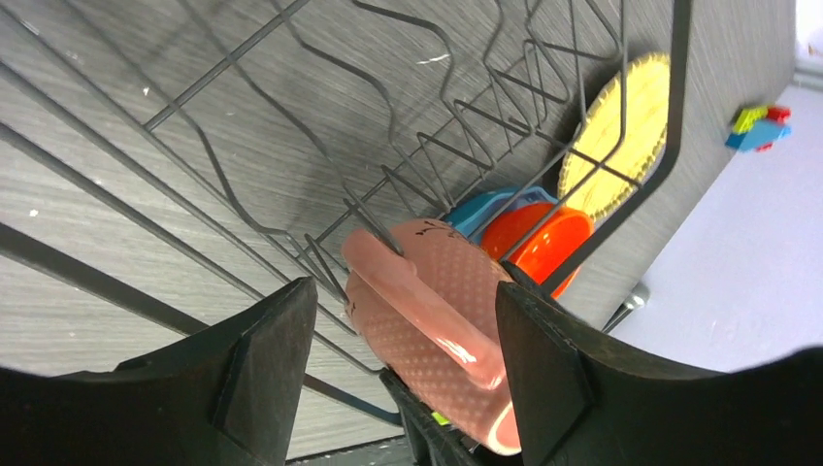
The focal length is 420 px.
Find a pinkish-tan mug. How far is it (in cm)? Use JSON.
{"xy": [421, 293], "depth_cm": 16.1}
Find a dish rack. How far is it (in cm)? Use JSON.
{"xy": [533, 94], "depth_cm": 33.0}
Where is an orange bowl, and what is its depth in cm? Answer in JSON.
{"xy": [564, 232], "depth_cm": 33.9}
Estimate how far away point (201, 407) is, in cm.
6.8
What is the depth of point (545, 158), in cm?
38.9
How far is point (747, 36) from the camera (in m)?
0.502
